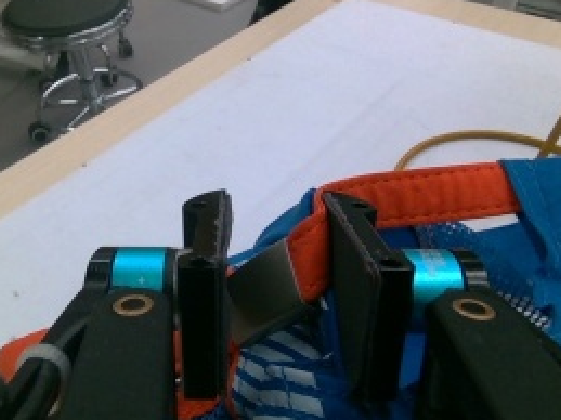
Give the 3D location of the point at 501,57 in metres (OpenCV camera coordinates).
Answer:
(0.209, -0.146, 0.472)

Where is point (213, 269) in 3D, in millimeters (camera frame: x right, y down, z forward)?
(-11, 10, 75)

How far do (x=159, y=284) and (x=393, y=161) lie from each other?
0.991ft

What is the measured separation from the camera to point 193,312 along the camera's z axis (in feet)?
0.250

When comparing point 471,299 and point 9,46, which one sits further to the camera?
point 9,46

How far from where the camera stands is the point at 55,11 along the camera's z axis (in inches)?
41.70

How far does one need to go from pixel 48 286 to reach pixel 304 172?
7.48 inches

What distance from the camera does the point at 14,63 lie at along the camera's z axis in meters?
1.644

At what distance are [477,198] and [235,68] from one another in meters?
0.348

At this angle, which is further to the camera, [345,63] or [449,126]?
[345,63]

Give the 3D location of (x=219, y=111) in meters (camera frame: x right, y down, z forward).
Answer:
(-0.053, -0.085, 0.401)

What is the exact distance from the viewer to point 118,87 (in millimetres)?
1500

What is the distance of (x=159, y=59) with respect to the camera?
1.719 meters

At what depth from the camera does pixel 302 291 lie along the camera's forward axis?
10.5cm

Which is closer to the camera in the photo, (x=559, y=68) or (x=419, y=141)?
(x=419, y=141)

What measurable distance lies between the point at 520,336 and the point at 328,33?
484 millimetres

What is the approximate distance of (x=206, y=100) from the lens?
0.413 metres

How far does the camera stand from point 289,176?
0.346 metres

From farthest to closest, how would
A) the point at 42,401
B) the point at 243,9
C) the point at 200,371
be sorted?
the point at 243,9, the point at 200,371, the point at 42,401

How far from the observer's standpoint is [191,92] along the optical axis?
45.3cm

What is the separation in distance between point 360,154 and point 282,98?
0.096 meters

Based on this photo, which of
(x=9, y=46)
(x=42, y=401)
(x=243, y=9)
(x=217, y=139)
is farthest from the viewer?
(x=243, y=9)

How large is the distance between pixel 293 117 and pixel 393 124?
8.1cm
